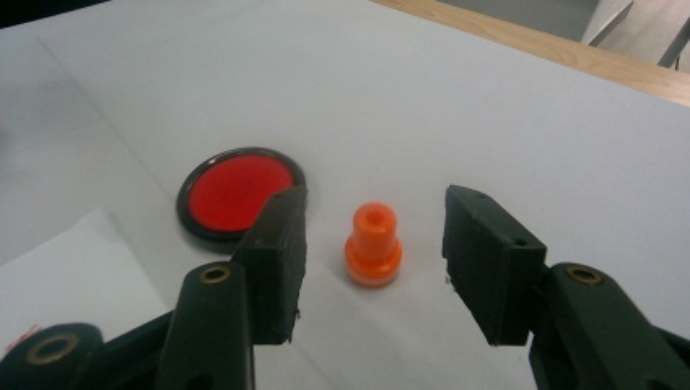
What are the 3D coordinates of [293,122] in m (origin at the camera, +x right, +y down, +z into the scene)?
(-0.035, -0.050, 0.248)

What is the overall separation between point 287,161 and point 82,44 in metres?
0.295

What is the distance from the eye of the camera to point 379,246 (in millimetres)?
146

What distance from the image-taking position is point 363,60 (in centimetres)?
30.6

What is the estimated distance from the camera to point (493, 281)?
75 mm

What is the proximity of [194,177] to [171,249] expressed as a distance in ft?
0.134

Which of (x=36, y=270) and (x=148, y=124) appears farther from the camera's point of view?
(x=148, y=124)

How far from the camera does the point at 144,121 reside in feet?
0.840

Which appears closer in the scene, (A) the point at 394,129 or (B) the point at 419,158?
(B) the point at 419,158

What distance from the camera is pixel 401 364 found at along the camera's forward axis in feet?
0.454

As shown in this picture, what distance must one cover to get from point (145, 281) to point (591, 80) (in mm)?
331

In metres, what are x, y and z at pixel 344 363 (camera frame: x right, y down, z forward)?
(0.000, 0.067, 0.140)

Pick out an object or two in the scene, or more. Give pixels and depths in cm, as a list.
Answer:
- small orange stamp (373, 244): 14.6 cm

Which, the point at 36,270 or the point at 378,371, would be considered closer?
the point at 378,371

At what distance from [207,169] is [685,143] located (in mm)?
292

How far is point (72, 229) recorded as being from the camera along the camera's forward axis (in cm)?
18.9

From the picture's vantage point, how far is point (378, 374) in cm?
13.6

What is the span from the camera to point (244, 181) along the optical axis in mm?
194
